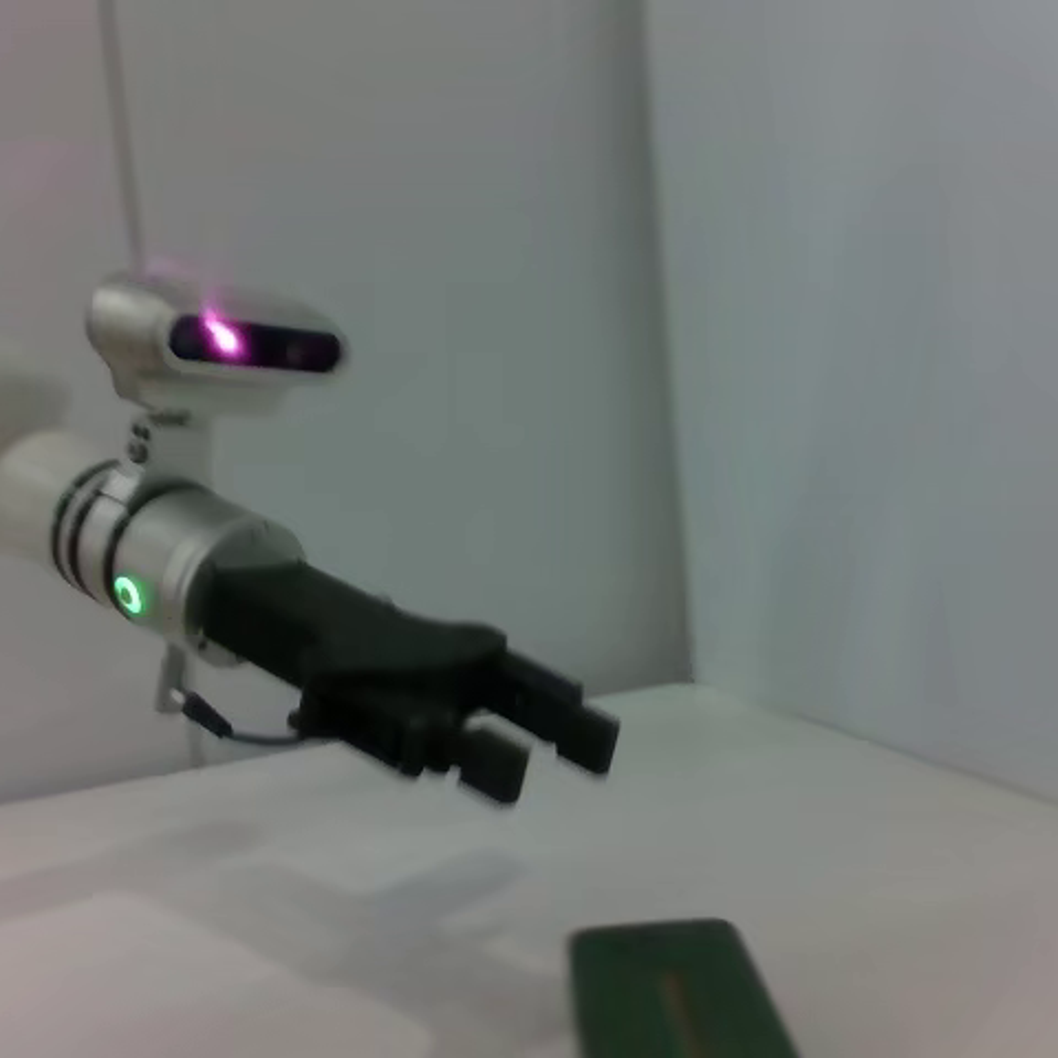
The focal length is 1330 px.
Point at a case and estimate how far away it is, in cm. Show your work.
Location: (682, 1003)
Edge pixels: (571, 988), (765, 988)
Size in pixels = 765 - 571 = 194 px
Real size ≈ 7.0 cm
Depth = focal length · real size / size in pixels = 1330 · 7.0 / 194 = 48.0 cm
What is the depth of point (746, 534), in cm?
93.1
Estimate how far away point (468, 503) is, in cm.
93.3
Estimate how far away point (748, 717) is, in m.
0.926
